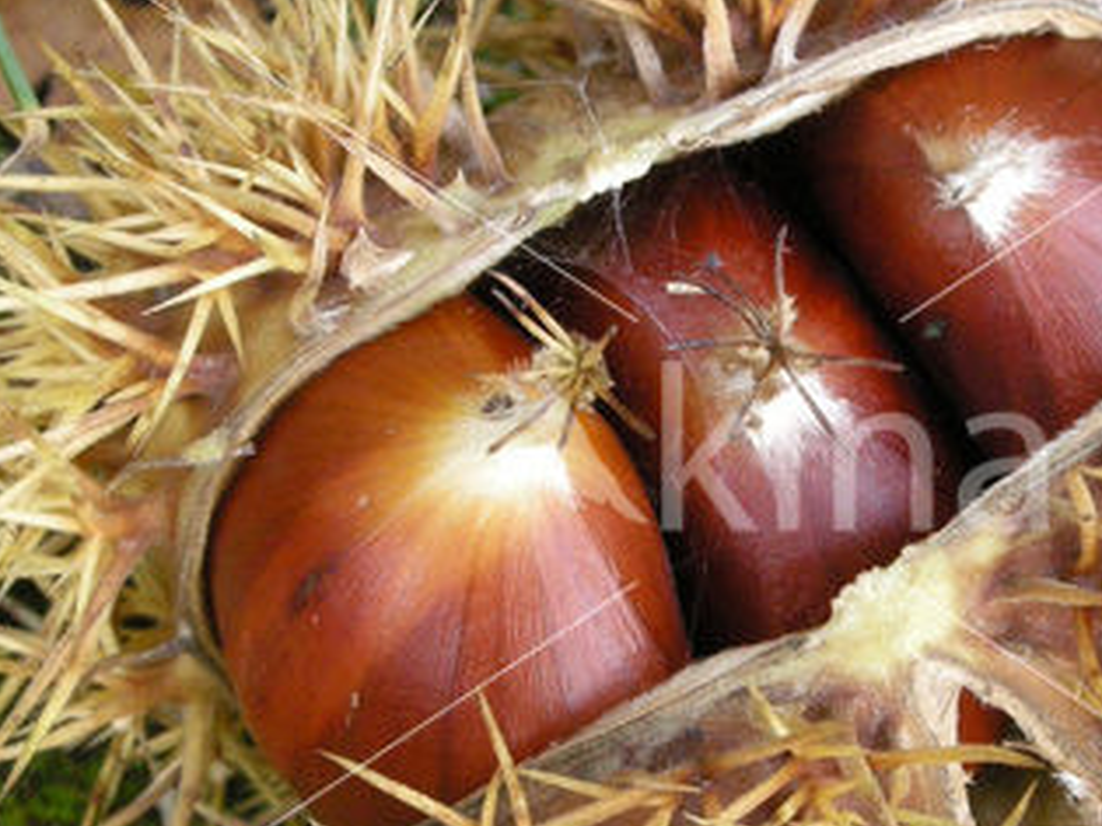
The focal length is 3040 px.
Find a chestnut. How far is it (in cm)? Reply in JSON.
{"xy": [435, 565], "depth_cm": 15.9}
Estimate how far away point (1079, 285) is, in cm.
16.6
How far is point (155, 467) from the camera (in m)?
0.171
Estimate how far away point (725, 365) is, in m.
0.163
